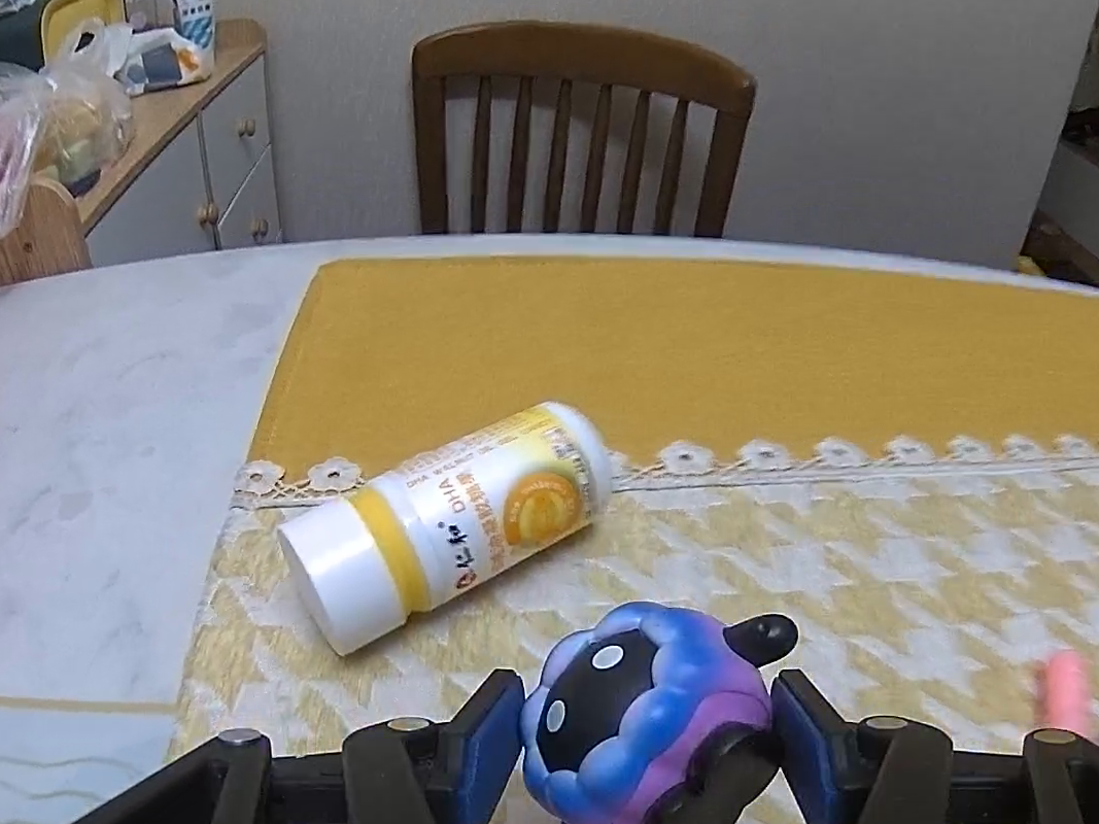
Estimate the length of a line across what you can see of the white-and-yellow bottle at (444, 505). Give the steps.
Actual size ≈ 4.4 cm
Opposite edges: (419, 456), (484, 580)
Apparent size = sqrt((484 - 419)^2 + (580 - 456)^2) = 140 px
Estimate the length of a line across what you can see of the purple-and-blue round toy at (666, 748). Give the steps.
Actual size ≈ 4.6 cm
Opposite edges: (521, 734), (780, 760)
Apparent size = sqrt((780 - 521)^2 + (760 - 734)^2) = 260 px
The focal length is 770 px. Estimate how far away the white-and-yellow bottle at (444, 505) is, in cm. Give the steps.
Distance from the camera = focal length * actual size / apparent size = 770 * 4.4 / 140 = 24.2 cm
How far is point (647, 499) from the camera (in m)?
0.298
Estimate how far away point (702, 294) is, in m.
0.414
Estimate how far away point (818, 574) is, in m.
0.280
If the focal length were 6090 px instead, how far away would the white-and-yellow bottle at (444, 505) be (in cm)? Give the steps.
Distance from the camera = focal length * actual size / apparent size = 6090 * 4.4 / 140 = 191.4 cm
